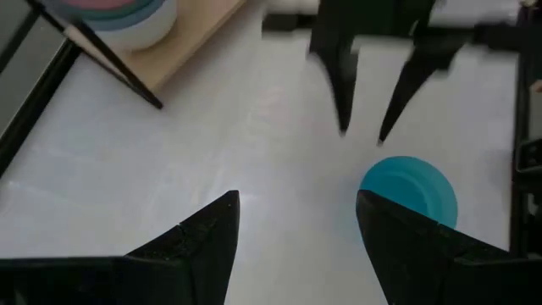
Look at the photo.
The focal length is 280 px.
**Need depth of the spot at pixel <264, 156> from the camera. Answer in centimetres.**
42.2 cm

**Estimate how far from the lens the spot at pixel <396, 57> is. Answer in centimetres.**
47.2 cm

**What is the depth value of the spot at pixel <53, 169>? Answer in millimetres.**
417 mm

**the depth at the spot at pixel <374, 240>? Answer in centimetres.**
9.0 cm

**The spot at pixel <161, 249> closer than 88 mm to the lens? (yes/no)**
Yes

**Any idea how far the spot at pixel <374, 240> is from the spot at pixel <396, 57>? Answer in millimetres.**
466 mm

